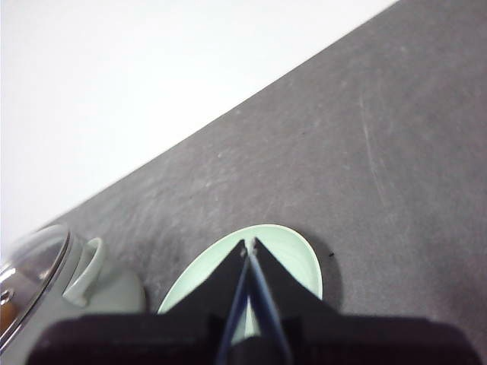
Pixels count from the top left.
In its own frame, the gripper should go toward the steamer located at (100, 285) by 6.0 in to the left and 6.1 in down.
The distance separating the plate located at (293, 255) from the fingertips is 8.7 in.
To be level with the steamer located at (100, 285), the gripper must still advance 6.9 in.
